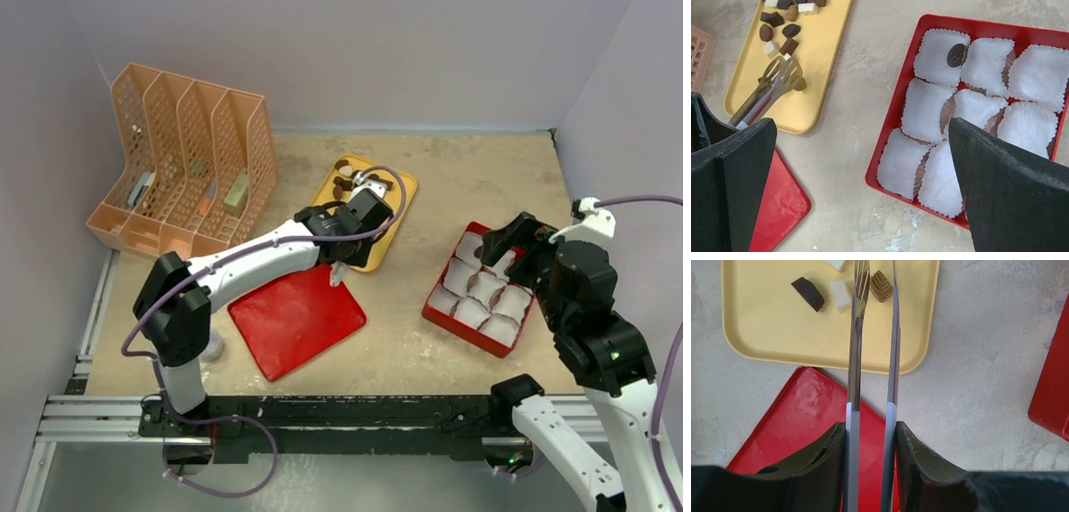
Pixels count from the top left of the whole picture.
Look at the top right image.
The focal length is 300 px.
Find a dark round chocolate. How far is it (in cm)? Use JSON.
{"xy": [957, 54], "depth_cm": 42.5}
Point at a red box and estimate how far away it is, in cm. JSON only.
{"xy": [1001, 26], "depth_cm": 38.4}
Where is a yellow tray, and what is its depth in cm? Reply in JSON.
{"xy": [822, 39], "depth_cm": 54.9}
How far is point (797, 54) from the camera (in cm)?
56.3
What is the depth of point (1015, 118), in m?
0.371
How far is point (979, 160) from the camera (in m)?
0.111
